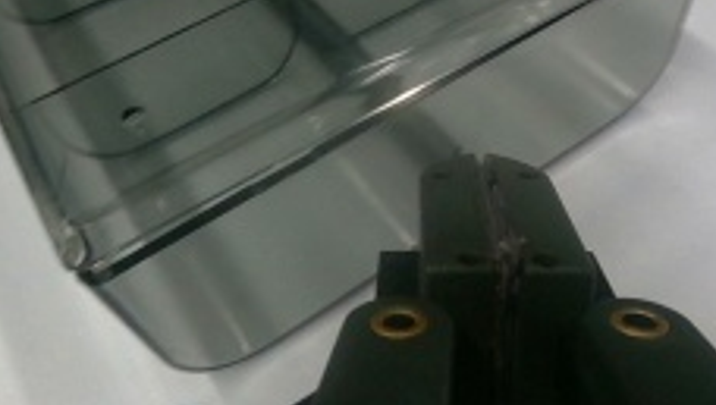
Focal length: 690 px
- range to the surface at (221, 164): 10 centimetres
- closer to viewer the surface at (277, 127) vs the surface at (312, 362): the surface at (277, 127)
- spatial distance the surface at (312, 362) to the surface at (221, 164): 5 centimetres
